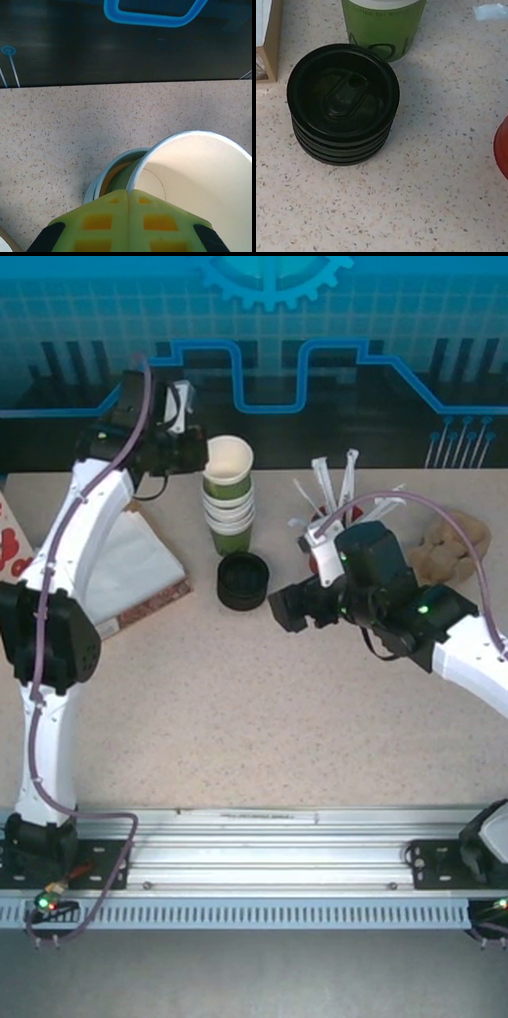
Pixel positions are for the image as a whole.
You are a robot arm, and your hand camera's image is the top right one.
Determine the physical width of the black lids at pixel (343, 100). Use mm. About 90mm across.
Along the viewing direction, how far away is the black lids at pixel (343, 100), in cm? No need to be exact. It's roughly 32cm from the lens.
